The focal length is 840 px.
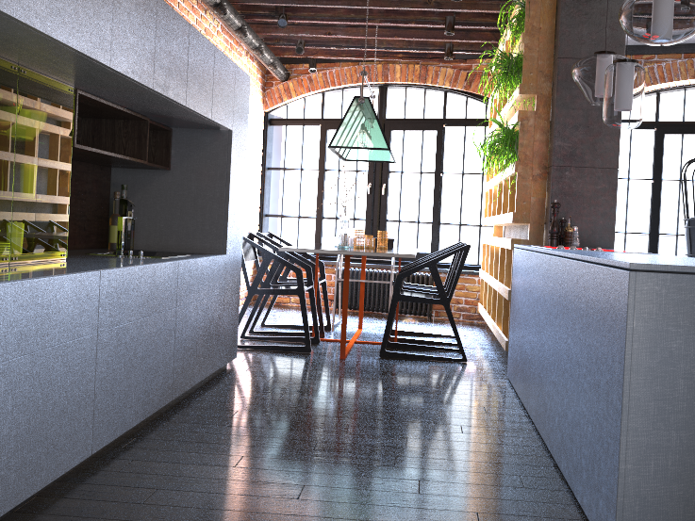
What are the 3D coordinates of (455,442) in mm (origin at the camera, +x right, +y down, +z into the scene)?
(460, 778, 3591)

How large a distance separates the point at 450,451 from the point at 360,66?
19.8 feet

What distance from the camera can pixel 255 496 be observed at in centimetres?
277

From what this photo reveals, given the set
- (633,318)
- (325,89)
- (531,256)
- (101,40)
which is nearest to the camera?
(633,318)

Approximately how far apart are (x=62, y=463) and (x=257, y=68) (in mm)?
6598

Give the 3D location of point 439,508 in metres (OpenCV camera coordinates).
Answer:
(0.30, 0.81, 2.74)

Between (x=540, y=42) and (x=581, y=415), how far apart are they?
3144 mm

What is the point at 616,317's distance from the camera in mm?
2391

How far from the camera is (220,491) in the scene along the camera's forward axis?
2808mm

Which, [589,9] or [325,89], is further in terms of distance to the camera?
[325,89]

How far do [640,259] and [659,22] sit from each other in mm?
1234

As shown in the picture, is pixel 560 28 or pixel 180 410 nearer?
pixel 180 410

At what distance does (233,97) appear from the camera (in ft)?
15.7

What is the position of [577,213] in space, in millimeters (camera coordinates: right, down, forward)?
(1430, -293, 5156)

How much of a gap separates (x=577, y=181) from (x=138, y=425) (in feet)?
9.92

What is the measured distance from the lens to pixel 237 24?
6.67 m

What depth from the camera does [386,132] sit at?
8785 millimetres

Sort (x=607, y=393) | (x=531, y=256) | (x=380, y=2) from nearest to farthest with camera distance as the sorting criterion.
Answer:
(x=607, y=393), (x=531, y=256), (x=380, y=2)

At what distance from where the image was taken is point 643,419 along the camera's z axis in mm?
2271

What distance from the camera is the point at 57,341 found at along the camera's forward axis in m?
2.66

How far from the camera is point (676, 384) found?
2.26m

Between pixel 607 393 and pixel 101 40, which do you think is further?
pixel 101 40

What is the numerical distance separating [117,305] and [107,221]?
6.04ft
